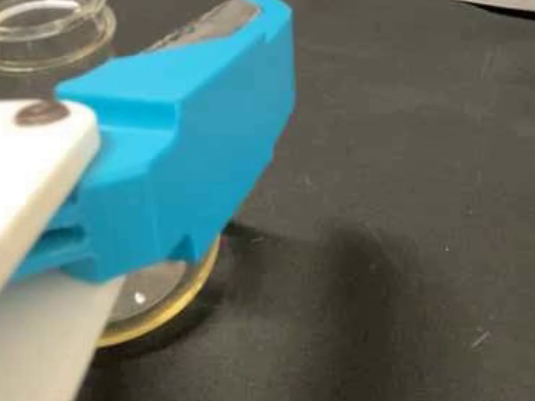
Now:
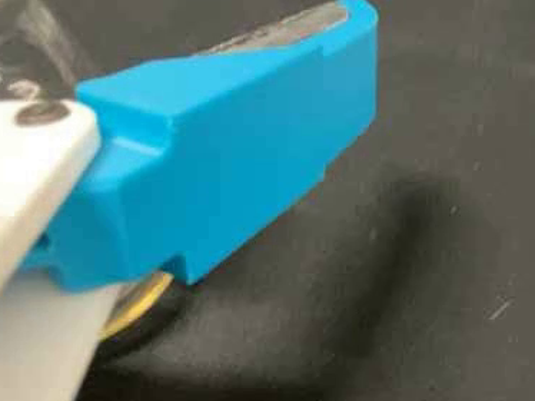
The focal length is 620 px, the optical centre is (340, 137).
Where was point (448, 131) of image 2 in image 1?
[449, 179]
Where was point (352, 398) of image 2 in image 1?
out of view
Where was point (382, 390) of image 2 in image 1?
[368, 400]
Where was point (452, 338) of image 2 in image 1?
[434, 361]
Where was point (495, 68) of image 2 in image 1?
[497, 126]
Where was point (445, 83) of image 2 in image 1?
[450, 137]
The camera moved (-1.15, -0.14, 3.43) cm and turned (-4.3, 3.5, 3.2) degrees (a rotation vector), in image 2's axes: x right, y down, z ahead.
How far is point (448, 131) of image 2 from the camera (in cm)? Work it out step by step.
Match in image 1: (449, 179)
Lens distortion: small
Without the rotation = (449, 179) rotated by (4.3, -3.5, -3.2) degrees = (411, 127)
Parallax in x = 411 - 448 = -37 px
Pixels from centre = 411 - 340 = 71 px
Depth = (focal length · move right - pixels from centre · move ahead) / parallax = (620 · (-1.15) - 71 · 3.43) / (-37) = (-713 - 243.53) / (-37) = -956.53 / (-37) = 25.9 cm
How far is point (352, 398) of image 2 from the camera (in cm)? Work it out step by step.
Match in image 1: out of view, so can't triangulate
Depth ≈ 18.1 cm
